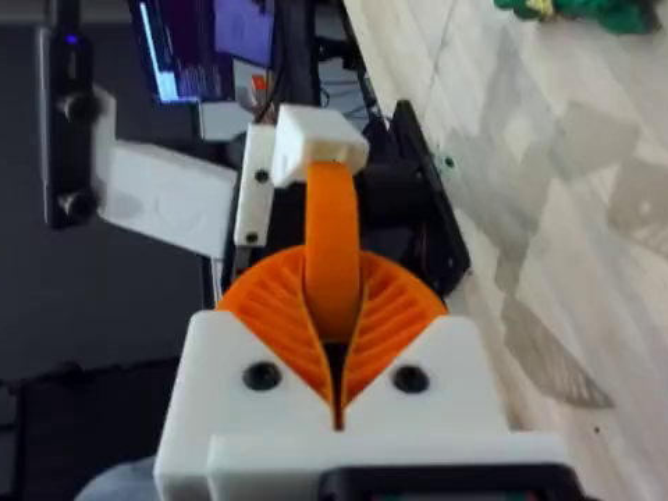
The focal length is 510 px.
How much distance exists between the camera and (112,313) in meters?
1.756

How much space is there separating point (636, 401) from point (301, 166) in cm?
21.3

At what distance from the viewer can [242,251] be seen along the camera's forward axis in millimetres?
305

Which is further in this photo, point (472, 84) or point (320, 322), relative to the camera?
point (472, 84)

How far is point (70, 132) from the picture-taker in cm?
29.8

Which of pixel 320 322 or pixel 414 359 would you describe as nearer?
pixel 414 359

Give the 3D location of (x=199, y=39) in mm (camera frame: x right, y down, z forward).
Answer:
(-418, -657, 1567)

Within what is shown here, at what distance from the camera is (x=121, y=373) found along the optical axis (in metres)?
1.521

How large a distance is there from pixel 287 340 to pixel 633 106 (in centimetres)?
21.5

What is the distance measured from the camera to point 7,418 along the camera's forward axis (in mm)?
1611

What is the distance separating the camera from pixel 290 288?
0.172 m

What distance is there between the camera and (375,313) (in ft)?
0.554

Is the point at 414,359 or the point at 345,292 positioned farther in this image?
the point at 345,292

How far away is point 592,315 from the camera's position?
0.974ft

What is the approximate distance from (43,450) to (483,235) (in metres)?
1.386

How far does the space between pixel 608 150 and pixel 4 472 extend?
188.1 cm

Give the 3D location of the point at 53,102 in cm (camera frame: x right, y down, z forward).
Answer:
(-16.1, -8.5, 28.8)
